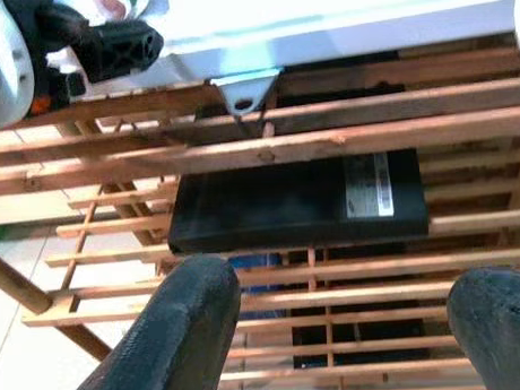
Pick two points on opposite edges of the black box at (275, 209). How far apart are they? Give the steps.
Actual size: about 25.8 cm
Edges: (170, 221), (424, 193)
Apparent size = sqrt((424 - 170)^2 + (221 - 193)^2) = 256 px
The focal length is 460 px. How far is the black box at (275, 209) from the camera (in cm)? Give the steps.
Distance from the camera = focal length * actual size / apparent size = 460 * 25.8 / 256 = 46.4 cm
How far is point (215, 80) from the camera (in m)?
0.305
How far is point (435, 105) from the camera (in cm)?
28.2
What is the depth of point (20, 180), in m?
0.304
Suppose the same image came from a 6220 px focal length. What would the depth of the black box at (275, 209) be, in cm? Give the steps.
Distance from the camera = focal length * actual size / apparent size = 6220 * 25.8 / 256 = 626.9 cm
